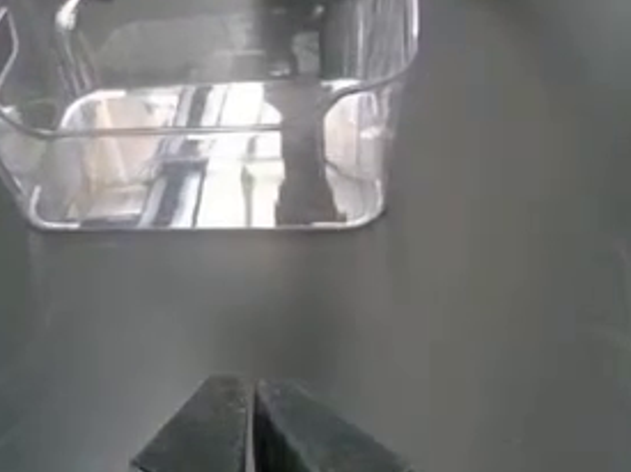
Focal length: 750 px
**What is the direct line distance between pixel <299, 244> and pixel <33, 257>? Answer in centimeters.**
That's roughly 17.1 centimeters.

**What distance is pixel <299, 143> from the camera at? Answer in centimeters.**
Somewhere near 42.2 centimeters.

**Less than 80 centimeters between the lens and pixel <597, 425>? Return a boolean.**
true

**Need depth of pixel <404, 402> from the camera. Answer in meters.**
Maybe 0.381 meters.

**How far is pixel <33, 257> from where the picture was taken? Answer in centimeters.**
Depth: 45.8 centimeters.

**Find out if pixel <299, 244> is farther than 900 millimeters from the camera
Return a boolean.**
false

